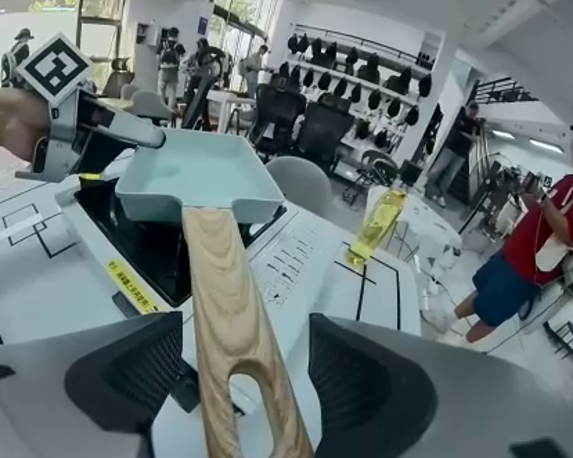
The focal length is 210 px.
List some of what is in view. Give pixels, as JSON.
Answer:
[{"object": "handle", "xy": [235, 374]}]

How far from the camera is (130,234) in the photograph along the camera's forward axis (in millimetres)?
178

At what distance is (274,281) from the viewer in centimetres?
20.8

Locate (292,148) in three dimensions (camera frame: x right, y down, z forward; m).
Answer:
(0.091, -0.922, 2.335)

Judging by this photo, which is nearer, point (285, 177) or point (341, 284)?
point (341, 284)

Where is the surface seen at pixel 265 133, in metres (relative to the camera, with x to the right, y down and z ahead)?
(-0.210, -1.047, 2.155)

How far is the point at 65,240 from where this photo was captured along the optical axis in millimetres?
212

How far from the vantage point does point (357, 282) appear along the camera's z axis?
37.5 cm

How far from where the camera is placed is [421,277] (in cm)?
202.4

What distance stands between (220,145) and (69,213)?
0.818ft

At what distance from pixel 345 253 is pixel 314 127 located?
2.107 m

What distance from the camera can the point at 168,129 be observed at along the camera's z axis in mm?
275

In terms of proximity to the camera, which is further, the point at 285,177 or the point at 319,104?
the point at 319,104

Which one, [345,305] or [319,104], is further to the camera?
[319,104]

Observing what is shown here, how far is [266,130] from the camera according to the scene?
6.998 ft

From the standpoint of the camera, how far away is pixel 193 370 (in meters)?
0.123

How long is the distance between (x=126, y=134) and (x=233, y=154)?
18.1 centimetres

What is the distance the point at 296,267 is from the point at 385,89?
3033 millimetres
